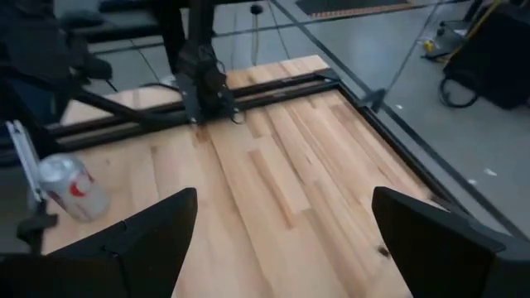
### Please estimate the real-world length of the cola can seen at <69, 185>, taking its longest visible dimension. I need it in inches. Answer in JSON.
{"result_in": 5.2}

